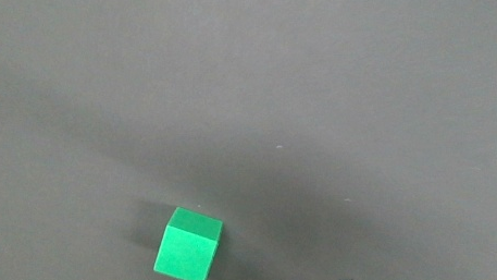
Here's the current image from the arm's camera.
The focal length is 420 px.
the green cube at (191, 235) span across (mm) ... 35
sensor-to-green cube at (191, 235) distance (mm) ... 273
